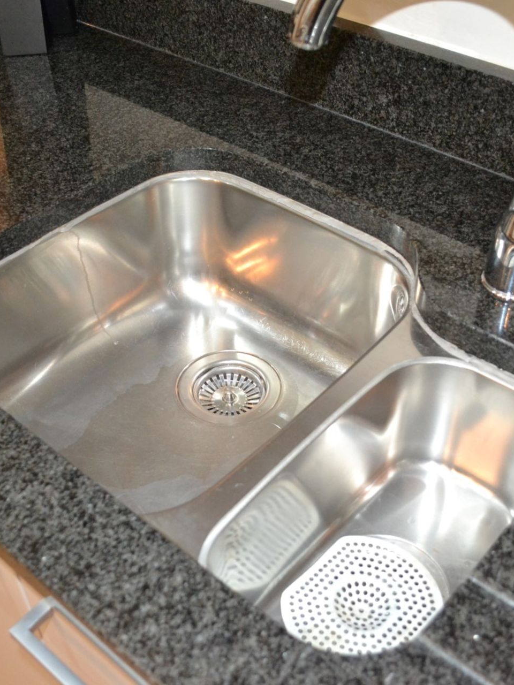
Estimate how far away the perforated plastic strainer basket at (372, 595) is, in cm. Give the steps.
Edge pixels: (280, 599), (444, 599)
True span: about 15.8 cm
Span in the image = 444 - 280 = 164 px
Focal length: about 800 px
Depth = focal length * true span / span in the image = 800 * 15.8 / 164 = 77.1 cm
